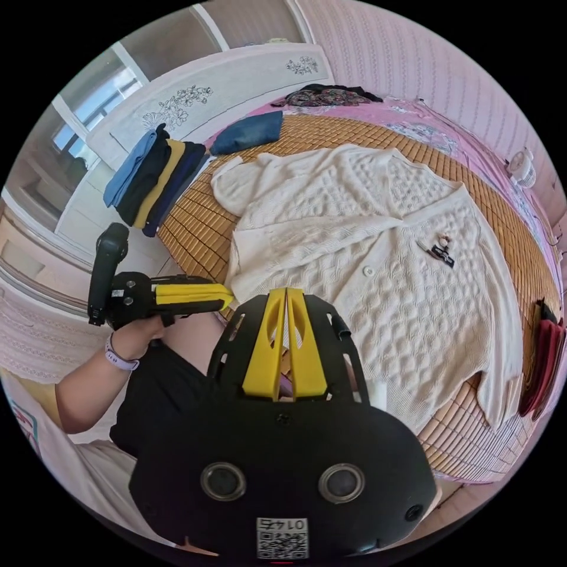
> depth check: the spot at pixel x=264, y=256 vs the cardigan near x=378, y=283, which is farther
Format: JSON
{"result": "spot at pixel x=264, y=256"}
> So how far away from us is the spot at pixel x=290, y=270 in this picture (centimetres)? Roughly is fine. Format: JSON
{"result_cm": 28}
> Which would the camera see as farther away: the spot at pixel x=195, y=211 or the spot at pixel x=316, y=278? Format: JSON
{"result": "spot at pixel x=195, y=211"}
